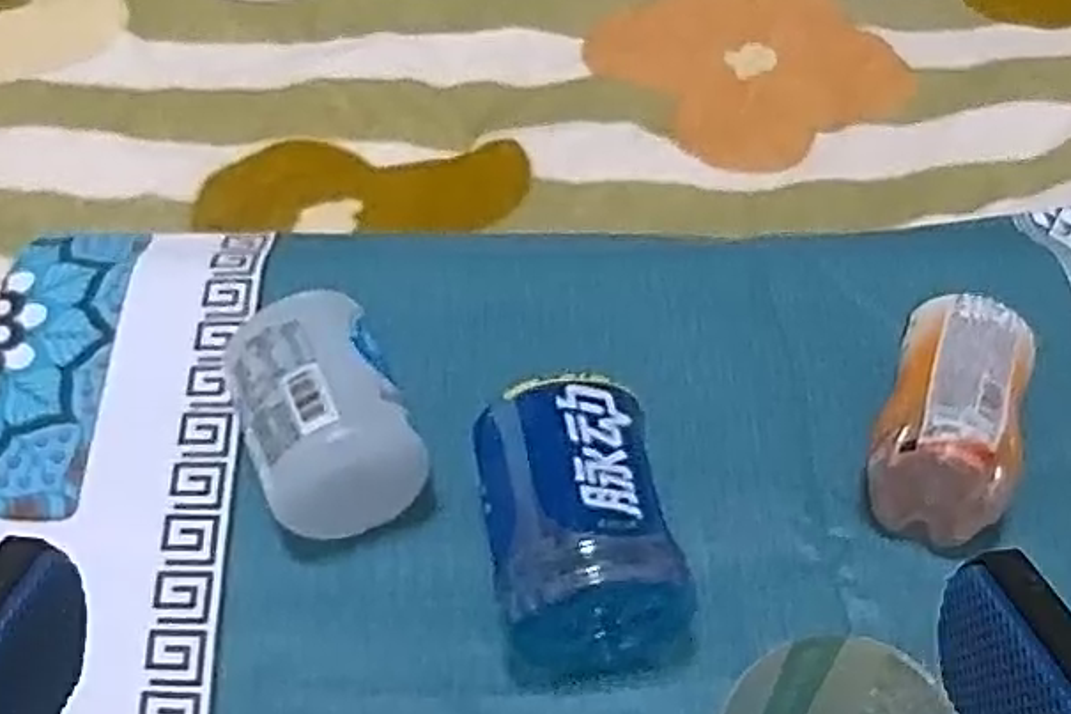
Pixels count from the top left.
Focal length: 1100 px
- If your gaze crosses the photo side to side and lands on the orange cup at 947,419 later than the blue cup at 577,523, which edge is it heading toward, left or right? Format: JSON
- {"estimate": "right"}
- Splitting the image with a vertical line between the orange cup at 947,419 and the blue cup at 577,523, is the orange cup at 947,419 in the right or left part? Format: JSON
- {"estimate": "right"}
